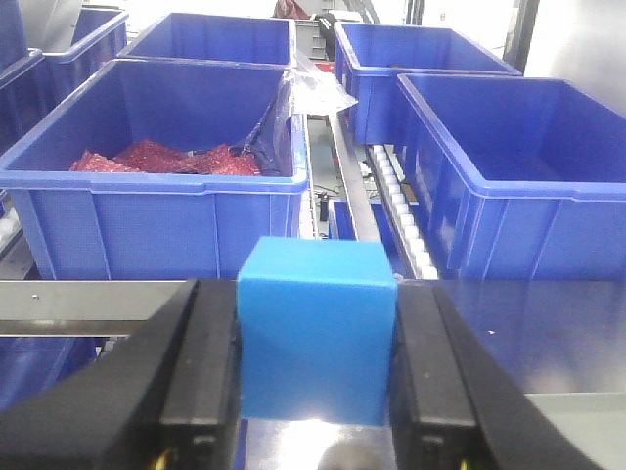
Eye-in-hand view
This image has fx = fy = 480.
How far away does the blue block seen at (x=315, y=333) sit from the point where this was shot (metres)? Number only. 0.102
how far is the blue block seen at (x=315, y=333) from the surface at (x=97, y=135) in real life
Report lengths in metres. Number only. 0.775
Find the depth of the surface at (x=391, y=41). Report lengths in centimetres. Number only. 131.7
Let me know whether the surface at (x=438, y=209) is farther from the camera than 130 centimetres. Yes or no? no
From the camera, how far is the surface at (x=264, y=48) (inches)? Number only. 50.8
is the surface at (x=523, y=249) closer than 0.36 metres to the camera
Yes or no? no
